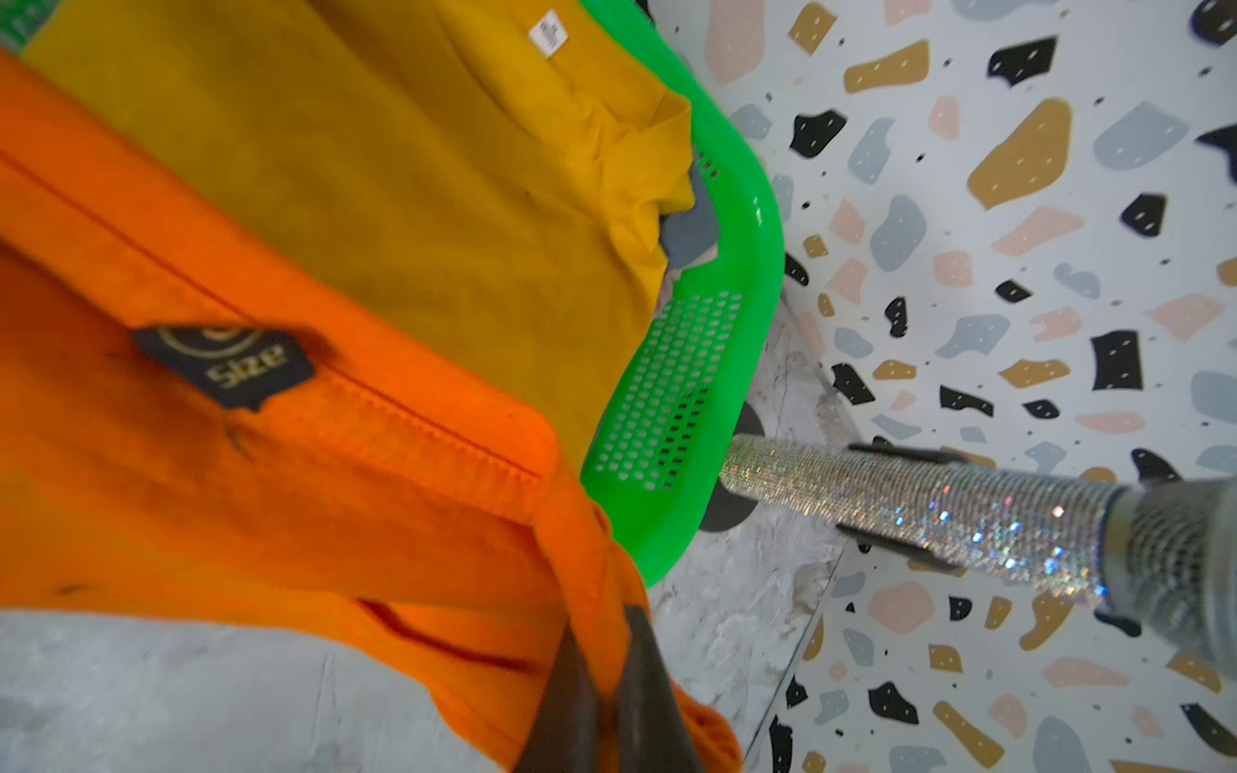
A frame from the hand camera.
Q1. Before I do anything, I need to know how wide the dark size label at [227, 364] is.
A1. 1.2 centimetres.

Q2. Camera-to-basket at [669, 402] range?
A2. 28.0 centimetres.

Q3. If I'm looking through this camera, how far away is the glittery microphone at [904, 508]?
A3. 18.5 centimetres.

